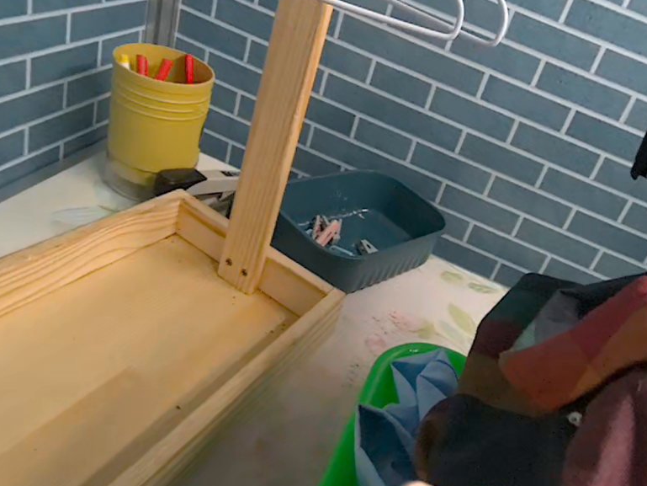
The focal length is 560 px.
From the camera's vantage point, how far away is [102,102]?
82.0 centimetres

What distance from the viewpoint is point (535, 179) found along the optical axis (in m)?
0.787

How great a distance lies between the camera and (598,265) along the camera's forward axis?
80.8 cm

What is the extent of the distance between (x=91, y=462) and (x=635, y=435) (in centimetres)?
39.5

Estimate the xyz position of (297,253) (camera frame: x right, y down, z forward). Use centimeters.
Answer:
(-2.7, 1.2, 66.1)

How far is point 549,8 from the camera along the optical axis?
689 millimetres

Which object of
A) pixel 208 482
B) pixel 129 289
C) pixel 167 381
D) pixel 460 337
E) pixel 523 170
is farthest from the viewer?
pixel 523 170

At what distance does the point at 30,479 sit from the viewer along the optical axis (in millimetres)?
421

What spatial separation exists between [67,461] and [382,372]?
237 millimetres

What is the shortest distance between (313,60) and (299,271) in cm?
21.2

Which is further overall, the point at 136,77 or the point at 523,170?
the point at 523,170

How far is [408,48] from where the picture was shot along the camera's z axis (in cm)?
77.0

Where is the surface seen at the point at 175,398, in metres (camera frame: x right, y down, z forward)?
(-0.123, 0.123, 0.505)

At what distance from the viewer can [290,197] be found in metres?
0.753

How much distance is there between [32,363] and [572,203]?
67.7 centimetres

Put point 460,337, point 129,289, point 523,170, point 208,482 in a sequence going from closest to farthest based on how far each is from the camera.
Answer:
point 208,482 < point 129,289 < point 460,337 < point 523,170

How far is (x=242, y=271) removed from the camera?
0.626 metres

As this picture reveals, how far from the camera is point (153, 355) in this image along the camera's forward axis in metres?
0.534

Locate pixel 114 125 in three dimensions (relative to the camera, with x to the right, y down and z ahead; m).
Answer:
(-0.242, -0.129, 0.686)

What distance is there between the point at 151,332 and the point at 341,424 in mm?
194

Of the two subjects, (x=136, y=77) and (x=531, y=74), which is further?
(x=531, y=74)

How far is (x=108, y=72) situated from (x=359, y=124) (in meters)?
0.355

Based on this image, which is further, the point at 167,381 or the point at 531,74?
the point at 531,74
